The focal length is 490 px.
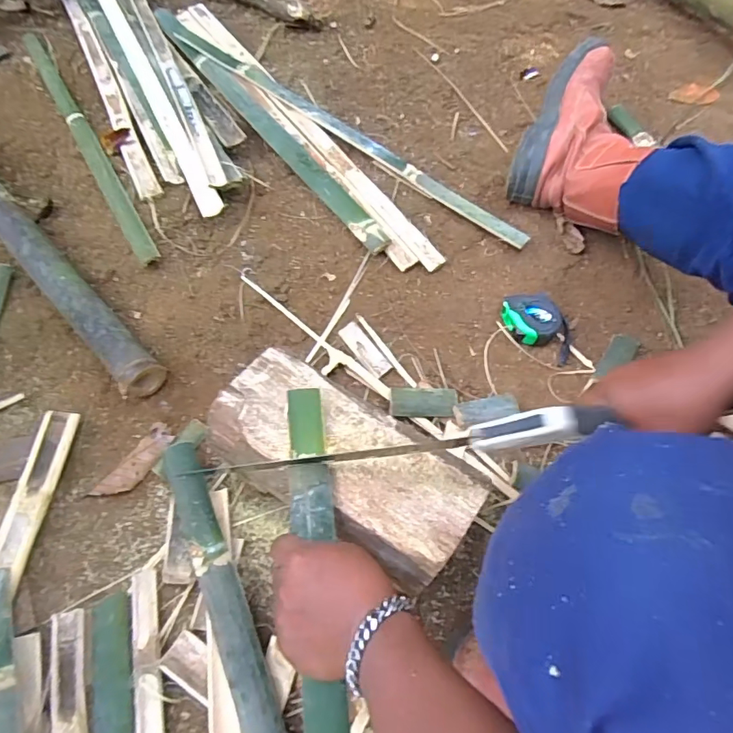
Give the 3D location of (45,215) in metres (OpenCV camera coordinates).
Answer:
(-0.520, -0.244, 0.790)

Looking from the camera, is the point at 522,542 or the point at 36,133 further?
the point at 36,133

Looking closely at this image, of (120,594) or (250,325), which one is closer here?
(120,594)

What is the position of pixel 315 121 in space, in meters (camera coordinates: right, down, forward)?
(-0.087, -0.420, 0.836)

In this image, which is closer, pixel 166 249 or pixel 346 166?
pixel 166 249

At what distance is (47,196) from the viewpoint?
827 mm

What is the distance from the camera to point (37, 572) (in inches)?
21.11

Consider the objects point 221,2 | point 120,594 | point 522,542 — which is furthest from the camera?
point 221,2

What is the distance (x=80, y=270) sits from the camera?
0.701 m

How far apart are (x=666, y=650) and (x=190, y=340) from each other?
61.3 centimetres

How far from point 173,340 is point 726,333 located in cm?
59.9

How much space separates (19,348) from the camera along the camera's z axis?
66.4cm

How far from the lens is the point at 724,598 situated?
0.147m

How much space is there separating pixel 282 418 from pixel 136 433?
245mm

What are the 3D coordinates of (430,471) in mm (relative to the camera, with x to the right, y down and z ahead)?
(60, 99, 461)

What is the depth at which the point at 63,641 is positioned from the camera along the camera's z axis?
0.479 m

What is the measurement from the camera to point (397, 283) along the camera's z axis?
706 millimetres

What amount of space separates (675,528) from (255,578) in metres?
0.477

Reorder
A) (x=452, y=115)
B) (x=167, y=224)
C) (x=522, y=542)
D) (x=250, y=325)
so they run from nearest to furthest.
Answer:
(x=522, y=542)
(x=250, y=325)
(x=167, y=224)
(x=452, y=115)

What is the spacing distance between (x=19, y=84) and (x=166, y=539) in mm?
997

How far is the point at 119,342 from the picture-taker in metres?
0.596

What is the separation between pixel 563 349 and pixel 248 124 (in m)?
0.644

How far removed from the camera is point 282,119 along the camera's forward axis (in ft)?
2.764
